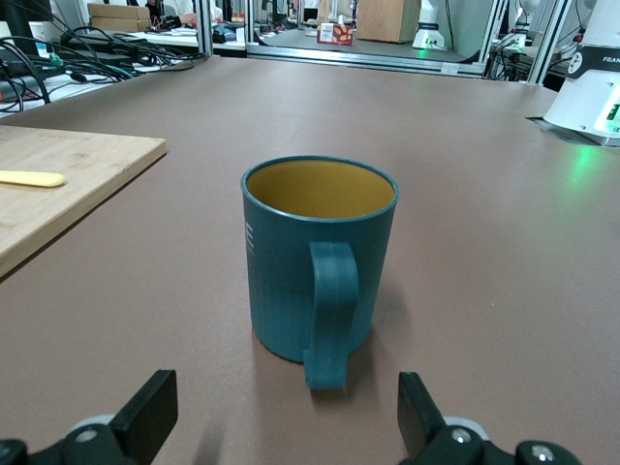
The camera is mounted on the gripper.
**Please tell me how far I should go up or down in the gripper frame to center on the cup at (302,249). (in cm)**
Up 5.6 cm.

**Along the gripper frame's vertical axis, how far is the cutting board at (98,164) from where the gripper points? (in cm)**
Up 11.9 cm.

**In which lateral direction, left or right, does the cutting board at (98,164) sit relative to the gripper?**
Left.

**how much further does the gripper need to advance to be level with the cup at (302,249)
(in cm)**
0.9 cm.

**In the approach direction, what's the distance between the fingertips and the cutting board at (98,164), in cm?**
24.7 cm.

